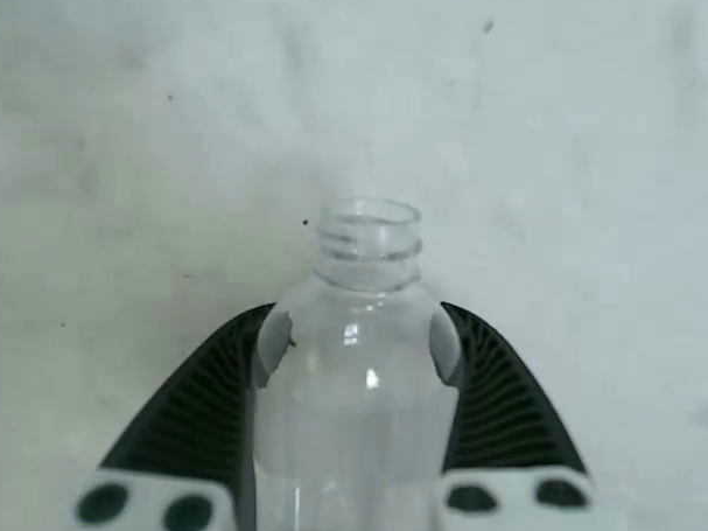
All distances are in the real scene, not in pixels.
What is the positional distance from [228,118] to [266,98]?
0.036 feet

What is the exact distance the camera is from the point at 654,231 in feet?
0.442

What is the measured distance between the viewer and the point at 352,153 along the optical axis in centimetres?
13.2

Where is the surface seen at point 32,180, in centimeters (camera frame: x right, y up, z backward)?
(-8.2, 2.2, -13.7)

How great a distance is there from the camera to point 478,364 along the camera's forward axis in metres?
0.110

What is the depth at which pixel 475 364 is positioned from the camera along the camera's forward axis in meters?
0.110

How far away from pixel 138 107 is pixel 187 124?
0.012 m

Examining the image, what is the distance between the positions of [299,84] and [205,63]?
0.023 meters

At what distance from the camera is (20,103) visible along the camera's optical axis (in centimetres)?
13.2

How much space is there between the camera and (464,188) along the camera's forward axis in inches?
5.26

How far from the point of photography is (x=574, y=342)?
5.68 inches

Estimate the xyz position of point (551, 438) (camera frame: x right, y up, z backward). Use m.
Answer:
(0.034, -0.030, -0.090)

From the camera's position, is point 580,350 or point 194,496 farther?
point 580,350

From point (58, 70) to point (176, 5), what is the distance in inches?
1.31

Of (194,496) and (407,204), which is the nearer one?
(194,496)

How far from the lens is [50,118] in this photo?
13.2 centimetres

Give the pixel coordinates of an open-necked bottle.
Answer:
(357, 405)
